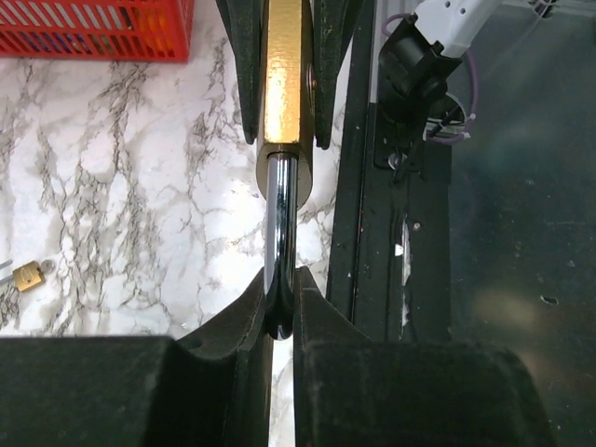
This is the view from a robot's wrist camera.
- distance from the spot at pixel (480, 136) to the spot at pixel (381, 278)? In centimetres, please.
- 28 cm.
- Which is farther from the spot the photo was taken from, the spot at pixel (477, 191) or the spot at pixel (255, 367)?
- The spot at pixel (477, 191).
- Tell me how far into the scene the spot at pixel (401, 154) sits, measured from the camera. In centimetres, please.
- 52 cm.
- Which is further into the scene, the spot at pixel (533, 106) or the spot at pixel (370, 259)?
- The spot at pixel (533, 106).
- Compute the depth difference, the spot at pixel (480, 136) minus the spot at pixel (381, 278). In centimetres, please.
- 8 cm.
